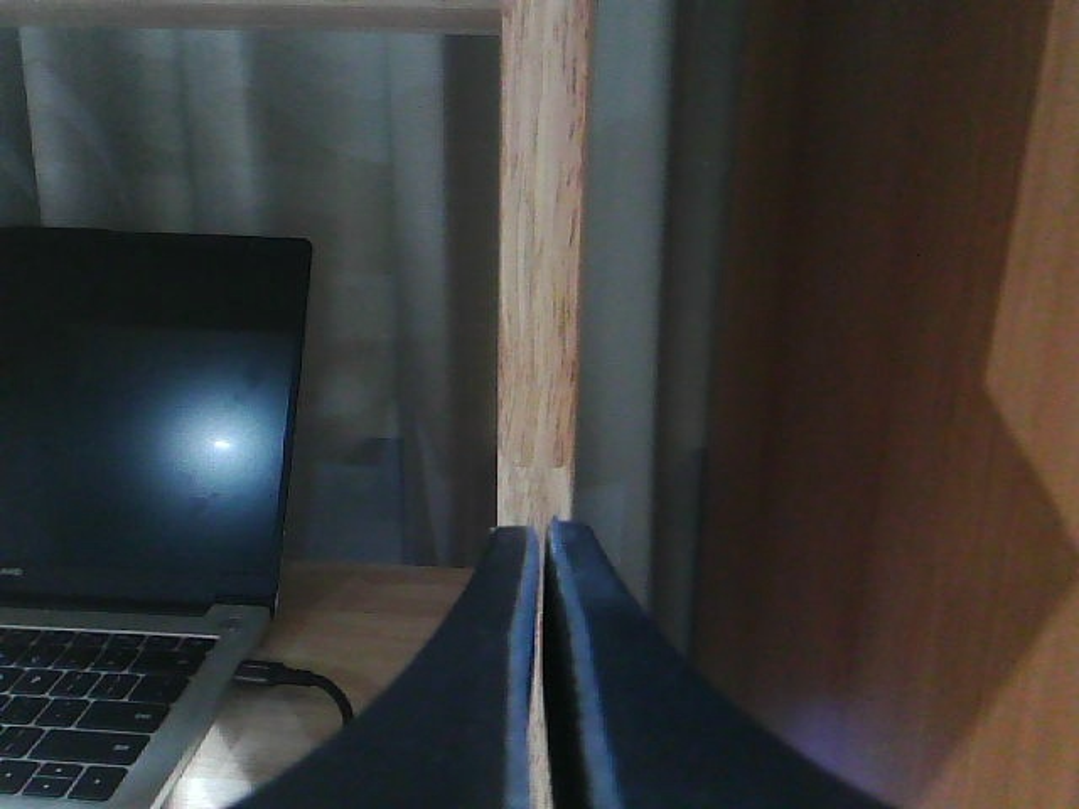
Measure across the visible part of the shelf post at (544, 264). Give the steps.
Real size ≈ 2.0 cm
Edge pixels: (500, 263), (579, 266)
Apparent size = sqrt((579 - 500)^2 + (266 - 263)^2) = 79 px
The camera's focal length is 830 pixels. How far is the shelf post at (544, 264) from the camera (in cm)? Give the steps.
Depth = focal length * real size / apparent size = 830 * 2.0 / 79 = 21.0 cm
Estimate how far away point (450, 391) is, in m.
0.619
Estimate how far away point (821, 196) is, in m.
0.479
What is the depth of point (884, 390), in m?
0.393
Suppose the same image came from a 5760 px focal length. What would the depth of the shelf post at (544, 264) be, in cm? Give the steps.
Depth = focal length * real size / apparent size = 5760 * 2.0 / 79 = 145.8 cm
